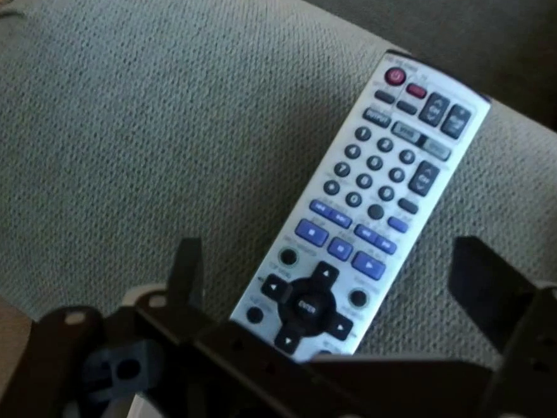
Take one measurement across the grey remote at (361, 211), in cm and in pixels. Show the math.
True size: about 5.2 cm
Edges: (309, 181), (415, 243)
Size in the image = sqrt((415 - 309)^2 + (243 - 181)^2) = 123 px
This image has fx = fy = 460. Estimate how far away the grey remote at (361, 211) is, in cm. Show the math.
Depth = focal length * true size / size in the image = 460 * 5.2 / 123 = 19.4 cm
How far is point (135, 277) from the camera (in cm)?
23.2
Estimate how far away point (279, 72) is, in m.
0.24
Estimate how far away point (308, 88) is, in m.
0.24
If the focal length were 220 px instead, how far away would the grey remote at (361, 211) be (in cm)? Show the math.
Depth = focal length * true size / size in the image = 220 * 5.2 / 123 = 9.3 cm
